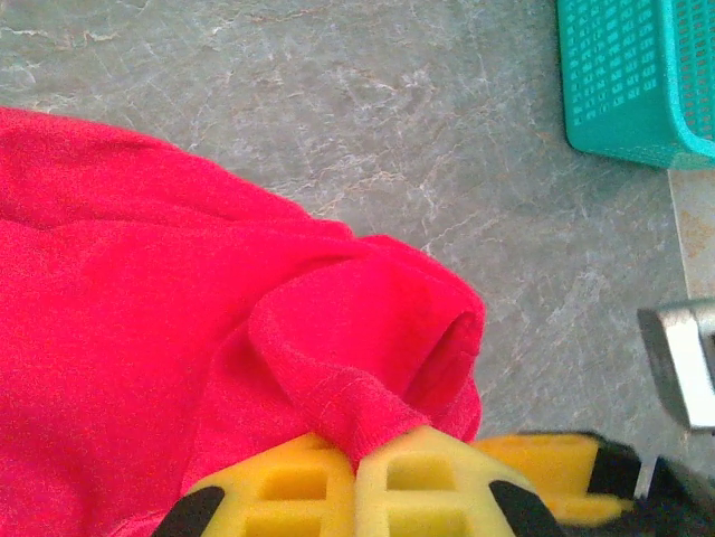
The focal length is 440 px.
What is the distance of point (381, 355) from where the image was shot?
0.723 feet

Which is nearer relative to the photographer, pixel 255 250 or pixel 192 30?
pixel 255 250

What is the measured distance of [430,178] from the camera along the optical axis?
32.6cm

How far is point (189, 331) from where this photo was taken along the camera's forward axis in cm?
21.4

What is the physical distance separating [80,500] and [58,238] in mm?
119

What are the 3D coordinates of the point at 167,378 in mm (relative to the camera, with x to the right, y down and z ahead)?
(-89, 52, 210)

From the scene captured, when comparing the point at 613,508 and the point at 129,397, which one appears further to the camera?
the point at 129,397

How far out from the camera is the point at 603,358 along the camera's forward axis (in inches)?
16.22

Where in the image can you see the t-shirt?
(369, 420)

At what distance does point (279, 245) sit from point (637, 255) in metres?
0.40

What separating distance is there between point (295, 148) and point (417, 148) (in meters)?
0.10

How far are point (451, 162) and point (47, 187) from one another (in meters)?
0.26

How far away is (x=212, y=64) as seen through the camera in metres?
0.25

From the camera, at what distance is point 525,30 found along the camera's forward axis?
0.39 m

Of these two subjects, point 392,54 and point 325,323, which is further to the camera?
point 392,54

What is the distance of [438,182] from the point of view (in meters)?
0.33

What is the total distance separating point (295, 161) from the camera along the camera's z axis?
0.900 ft

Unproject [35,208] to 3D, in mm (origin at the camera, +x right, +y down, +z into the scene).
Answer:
(-147, -28, 202)
